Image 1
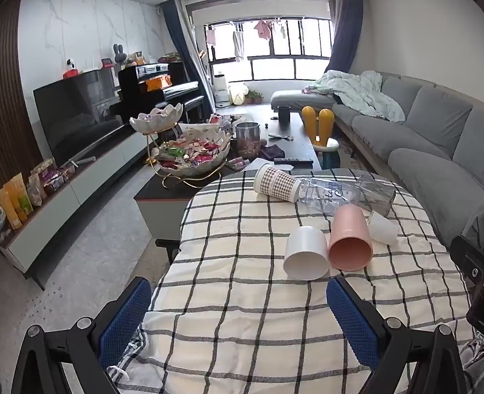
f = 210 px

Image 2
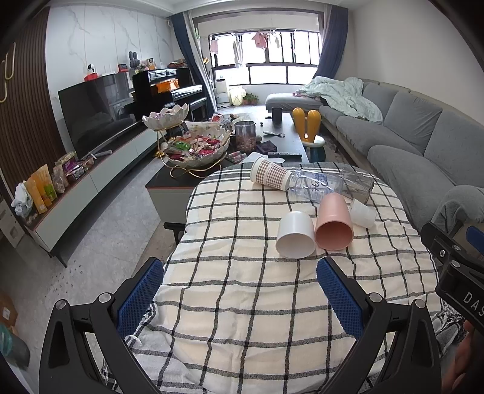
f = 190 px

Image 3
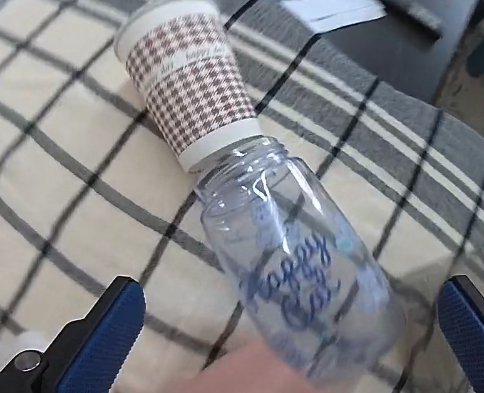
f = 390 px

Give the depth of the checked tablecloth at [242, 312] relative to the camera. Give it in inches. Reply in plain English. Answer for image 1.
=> Looking through the camera, the checked tablecloth at [242, 312] is about 10.4 inches away.
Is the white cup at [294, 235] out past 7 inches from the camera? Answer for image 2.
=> yes
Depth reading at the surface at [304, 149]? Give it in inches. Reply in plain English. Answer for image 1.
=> The surface at [304, 149] sits 37.3 inches from the camera.
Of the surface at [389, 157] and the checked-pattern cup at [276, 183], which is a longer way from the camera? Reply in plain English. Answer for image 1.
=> Of the two, the surface at [389, 157] and the checked-pattern cup at [276, 183], the farther is the surface at [389, 157].
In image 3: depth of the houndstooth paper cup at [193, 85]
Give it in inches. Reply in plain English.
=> The estimated depth of the houndstooth paper cup at [193, 85] from the camera is 7.7 inches.
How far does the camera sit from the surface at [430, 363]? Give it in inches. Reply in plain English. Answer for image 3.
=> Measured from the camera, the surface at [430, 363] is 8.7 inches away.
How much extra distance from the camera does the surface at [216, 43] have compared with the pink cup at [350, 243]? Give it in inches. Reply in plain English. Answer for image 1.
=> The difference in camera distance, the surface at [216, 43] minus the pink cup at [350, 243], is 128.7 inches.
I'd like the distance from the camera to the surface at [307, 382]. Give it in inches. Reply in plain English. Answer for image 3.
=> The photo places the surface at [307, 382] at a depth of 6.4 inches.
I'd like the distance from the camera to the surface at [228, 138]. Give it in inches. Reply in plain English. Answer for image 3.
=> The camera is separated from the surface at [228, 138] by 7.8 inches.
